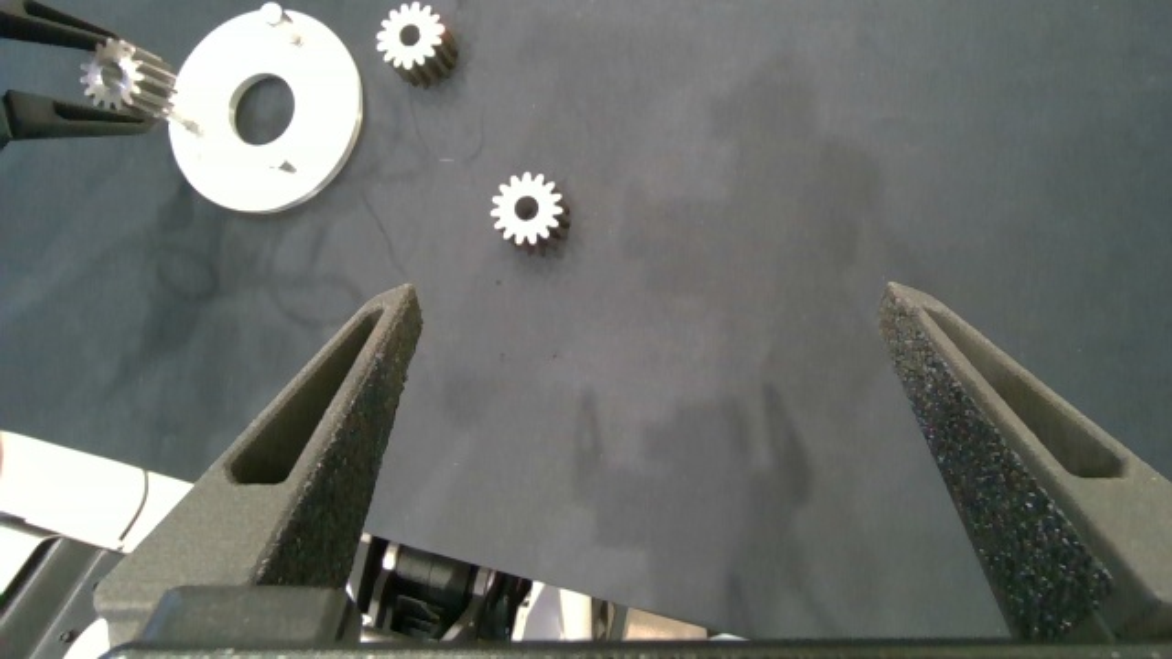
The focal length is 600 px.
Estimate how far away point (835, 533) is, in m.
0.320
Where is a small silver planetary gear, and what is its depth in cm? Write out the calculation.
Pixel: (531, 211)
Opposite edges: (519, 178), (538, 247)
Span in the image = √((538 − 519)² + (247 − 178)²) = 72 px
Real span ≈ 4.1 cm
Distance = focal length × real span ÷ span in the image = 600 × 4.1 ÷ 72 = 34.2 cm
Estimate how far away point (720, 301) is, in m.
0.341
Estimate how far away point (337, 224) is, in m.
0.383
